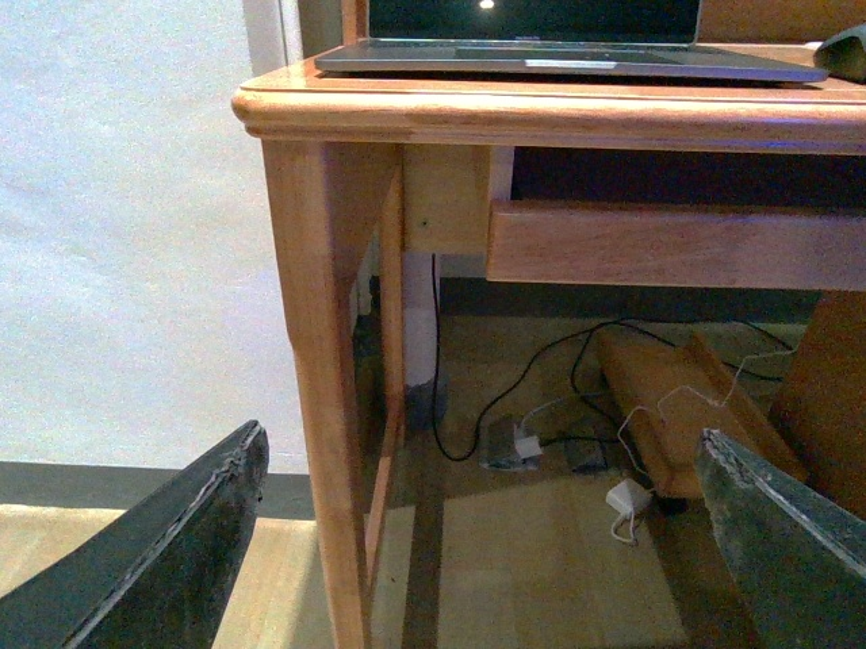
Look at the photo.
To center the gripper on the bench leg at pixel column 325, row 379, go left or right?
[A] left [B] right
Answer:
A
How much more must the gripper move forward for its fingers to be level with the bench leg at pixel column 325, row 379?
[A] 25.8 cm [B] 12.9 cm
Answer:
A
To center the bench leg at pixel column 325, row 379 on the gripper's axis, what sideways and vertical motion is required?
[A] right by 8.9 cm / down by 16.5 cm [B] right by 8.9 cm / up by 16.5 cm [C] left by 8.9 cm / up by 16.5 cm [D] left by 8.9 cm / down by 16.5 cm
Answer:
D
